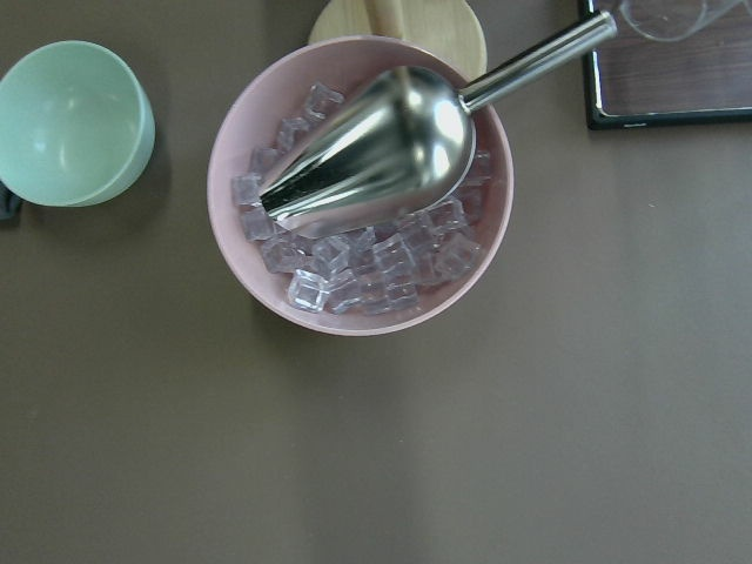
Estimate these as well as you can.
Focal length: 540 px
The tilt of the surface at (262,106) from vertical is 14°.
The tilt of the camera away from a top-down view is 9°.
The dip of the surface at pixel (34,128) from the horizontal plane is 54°.
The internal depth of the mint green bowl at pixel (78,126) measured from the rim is 4.6 centimeters.
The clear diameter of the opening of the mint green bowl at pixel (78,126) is 12.7 centimeters.
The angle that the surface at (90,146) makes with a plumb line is 85°.
